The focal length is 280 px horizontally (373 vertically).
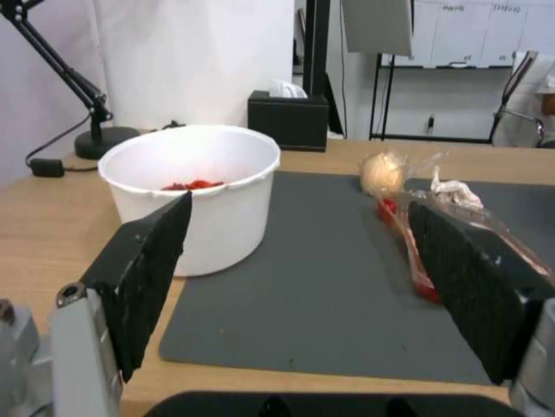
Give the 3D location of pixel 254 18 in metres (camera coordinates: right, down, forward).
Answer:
(-0.059, -0.379, 0.743)

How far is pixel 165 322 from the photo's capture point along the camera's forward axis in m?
0.287

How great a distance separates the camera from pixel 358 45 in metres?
1.952

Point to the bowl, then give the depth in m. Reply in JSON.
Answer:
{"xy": [198, 193], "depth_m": 0.282}

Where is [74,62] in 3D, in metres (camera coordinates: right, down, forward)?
(-0.548, -0.297, 0.757)

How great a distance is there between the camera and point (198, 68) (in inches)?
31.16

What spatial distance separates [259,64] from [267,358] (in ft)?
2.167

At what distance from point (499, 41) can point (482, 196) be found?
2.870 metres

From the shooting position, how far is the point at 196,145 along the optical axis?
0.476 metres

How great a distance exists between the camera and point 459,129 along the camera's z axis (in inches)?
117.34

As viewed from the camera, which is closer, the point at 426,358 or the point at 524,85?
the point at 426,358

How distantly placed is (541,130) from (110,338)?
2305 mm

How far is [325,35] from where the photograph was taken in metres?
0.865

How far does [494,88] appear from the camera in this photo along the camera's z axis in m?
2.820

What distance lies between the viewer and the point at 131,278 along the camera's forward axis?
0.081m

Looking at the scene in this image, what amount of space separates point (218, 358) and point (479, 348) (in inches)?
8.62

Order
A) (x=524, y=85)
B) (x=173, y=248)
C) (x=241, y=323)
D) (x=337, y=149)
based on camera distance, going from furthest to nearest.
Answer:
(x=524, y=85) > (x=337, y=149) > (x=241, y=323) > (x=173, y=248)

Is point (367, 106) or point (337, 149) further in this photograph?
point (367, 106)
